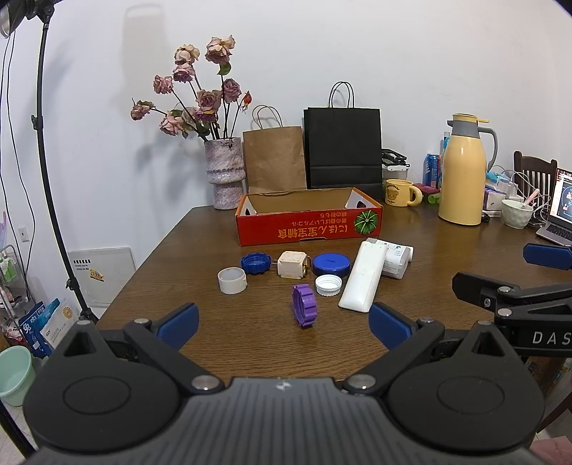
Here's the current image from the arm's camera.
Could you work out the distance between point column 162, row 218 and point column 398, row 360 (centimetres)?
110.0 cm
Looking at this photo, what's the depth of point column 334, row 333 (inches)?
12.7 in
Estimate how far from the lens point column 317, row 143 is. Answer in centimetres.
84.1 cm
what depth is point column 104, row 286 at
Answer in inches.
43.7 in
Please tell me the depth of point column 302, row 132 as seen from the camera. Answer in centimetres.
90.2 cm
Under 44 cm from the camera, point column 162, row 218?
no
